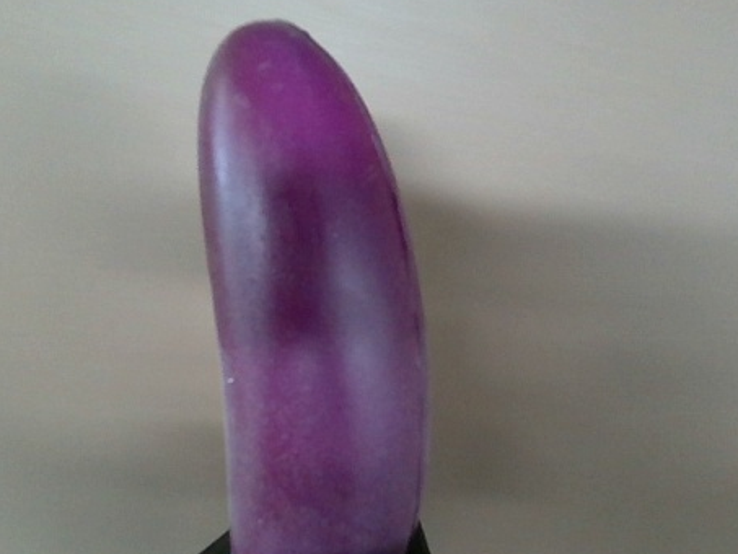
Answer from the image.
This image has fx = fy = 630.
(1) Please give distance of the eggplant @ [311, 390] from the surface at [189, 217]. Report lengths in centimetres. Digits only.
Solution: 11.5
(2) how far behind the eggplant @ [311, 390], depth-wise, is the surface at [56, 266] in centimetres? Digits only.
Solution: 10.1
(3) What's the camera's distance to the surface at [93, 385] in centimetres? Digits only.
Solution: 21.3
(4) What is the depth value of the surface at [250, 17] in centimetres? Digits only.
Solution: 18.5
(5) Is the surface at [641, 432] less than 40 centimeters from the camera? Return a boolean.
Solution: True
(6) what depth is the surface at [44, 186] at
Report lengths in centimetres. Digits only.
Solution: 19.6
(7) What's the depth of the surface at [189, 217] in this frame in centimetres? Digits only.
Solution: 20.0
(8) distance from camera to the surface at [681, 329] in centimetres? Digits only.
Solution: 21.1
